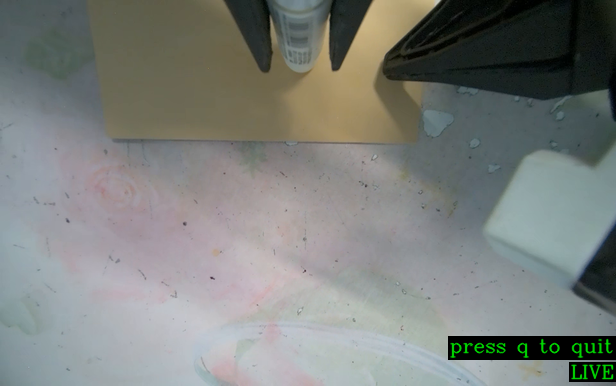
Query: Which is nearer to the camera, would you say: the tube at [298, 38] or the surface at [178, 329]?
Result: The tube at [298, 38].
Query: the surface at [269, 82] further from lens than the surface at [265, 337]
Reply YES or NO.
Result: NO.
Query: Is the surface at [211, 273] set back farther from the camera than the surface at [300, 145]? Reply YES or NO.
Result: YES.
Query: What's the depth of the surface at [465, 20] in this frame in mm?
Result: 107 mm.
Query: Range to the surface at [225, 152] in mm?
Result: 159 mm.
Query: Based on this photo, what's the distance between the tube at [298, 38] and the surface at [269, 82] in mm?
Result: 78 mm.
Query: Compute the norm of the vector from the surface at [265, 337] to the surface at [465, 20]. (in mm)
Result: 250 mm.
